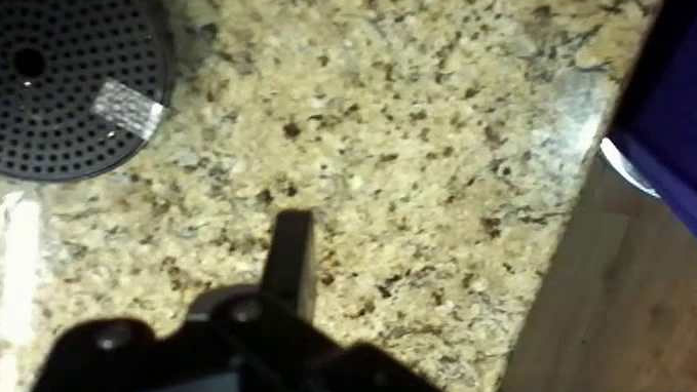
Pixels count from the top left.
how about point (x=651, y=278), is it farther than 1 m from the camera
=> yes
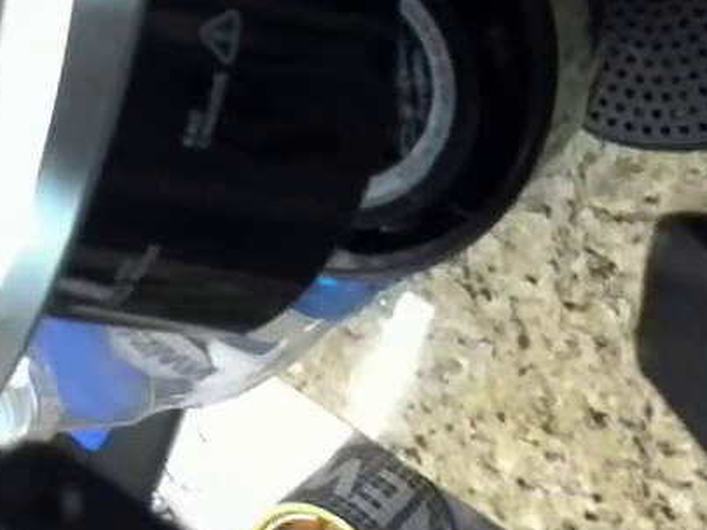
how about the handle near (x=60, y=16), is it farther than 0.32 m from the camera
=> no
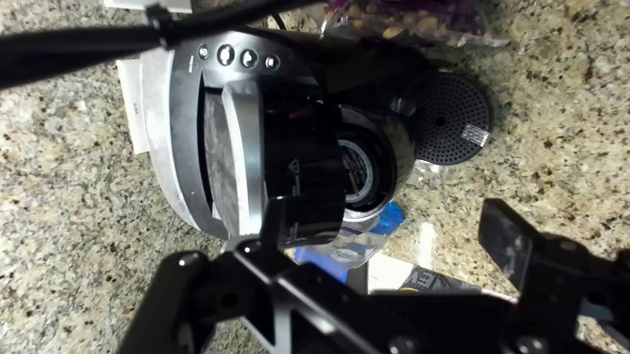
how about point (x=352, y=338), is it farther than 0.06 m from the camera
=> yes
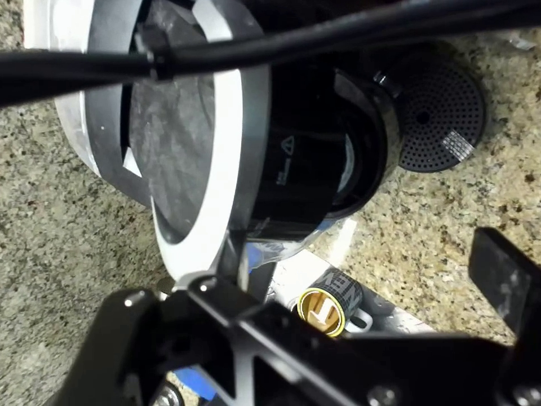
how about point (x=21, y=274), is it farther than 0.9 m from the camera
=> no
